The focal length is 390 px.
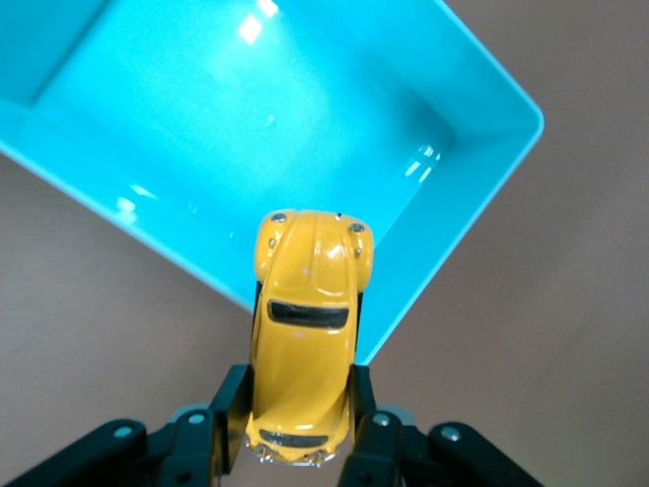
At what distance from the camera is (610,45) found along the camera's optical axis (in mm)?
395

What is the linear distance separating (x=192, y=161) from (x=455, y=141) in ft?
0.808

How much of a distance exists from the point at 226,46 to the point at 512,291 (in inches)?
14.56

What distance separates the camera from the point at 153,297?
34.3 centimetres

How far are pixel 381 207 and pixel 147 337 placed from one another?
0.245 meters

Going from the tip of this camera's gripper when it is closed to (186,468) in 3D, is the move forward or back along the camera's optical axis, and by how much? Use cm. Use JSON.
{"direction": "back", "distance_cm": 7.5}

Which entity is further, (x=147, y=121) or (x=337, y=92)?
(x=337, y=92)

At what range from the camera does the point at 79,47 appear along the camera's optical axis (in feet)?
0.950

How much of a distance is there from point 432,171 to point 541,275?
0.572 ft

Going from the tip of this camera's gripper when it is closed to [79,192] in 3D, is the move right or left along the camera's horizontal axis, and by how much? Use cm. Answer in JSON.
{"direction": "left", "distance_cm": 13.9}

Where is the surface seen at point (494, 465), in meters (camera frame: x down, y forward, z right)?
(0.054, 0.095, 0.041)

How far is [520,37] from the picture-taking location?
0.374 metres

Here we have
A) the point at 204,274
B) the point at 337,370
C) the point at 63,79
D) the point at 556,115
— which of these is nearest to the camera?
the point at 337,370

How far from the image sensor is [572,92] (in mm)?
396

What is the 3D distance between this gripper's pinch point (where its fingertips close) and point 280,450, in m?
0.025

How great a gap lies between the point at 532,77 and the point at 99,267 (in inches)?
17.29

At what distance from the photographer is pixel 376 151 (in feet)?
1.200

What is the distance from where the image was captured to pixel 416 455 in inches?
4.21

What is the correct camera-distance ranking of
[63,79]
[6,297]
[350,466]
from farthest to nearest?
1. [6,297]
2. [63,79]
3. [350,466]

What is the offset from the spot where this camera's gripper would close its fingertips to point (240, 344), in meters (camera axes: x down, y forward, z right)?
(0.033, 0.204, -0.070)

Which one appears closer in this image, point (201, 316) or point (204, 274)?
point (204, 274)

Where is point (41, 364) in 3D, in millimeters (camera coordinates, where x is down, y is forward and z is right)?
(102, 332, -244)

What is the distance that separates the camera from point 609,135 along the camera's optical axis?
41.4cm

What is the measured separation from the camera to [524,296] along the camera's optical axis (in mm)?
428

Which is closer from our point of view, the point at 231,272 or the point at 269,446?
the point at 269,446

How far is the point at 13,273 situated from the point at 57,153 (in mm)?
123

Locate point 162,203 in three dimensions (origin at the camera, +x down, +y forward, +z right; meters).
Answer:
(-0.035, 0.326, -0.137)
